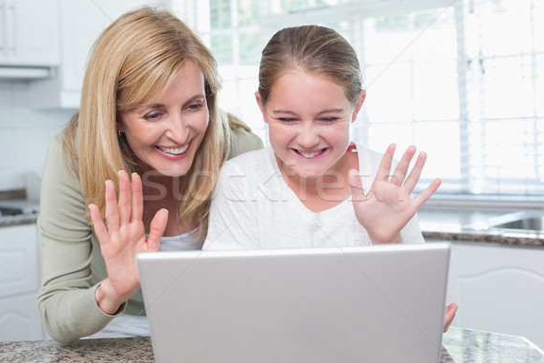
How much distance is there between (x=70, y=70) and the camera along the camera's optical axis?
299 centimetres

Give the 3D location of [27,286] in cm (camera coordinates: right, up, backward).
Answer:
(-104, -45, -261)

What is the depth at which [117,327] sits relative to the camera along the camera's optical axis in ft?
4.77

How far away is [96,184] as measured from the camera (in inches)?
52.3

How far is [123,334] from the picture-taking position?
1430 millimetres

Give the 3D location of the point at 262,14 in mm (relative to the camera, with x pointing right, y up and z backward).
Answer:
(-51, 900, -3295)

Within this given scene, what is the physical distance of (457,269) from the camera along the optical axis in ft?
6.85

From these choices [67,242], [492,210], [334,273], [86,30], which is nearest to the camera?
[334,273]

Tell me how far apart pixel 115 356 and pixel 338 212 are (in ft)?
1.89

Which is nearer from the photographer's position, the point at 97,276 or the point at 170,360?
the point at 170,360

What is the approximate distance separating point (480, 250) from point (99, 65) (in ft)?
4.53

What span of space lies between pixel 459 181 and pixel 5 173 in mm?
2239

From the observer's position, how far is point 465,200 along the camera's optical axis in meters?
2.61

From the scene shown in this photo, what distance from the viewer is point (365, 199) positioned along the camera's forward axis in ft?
3.72

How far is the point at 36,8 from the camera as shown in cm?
285

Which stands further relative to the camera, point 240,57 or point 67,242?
point 240,57

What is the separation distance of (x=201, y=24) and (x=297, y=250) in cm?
320

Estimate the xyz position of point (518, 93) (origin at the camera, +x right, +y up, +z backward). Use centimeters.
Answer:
(103, 37, -254)

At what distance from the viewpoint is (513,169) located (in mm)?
2595

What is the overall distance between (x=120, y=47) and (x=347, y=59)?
0.48 meters

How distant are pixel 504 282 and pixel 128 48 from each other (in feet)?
4.71

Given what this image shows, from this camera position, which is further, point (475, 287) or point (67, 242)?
point (475, 287)

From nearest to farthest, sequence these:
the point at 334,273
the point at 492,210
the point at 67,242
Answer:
the point at 334,273
the point at 67,242
the point at 492,210
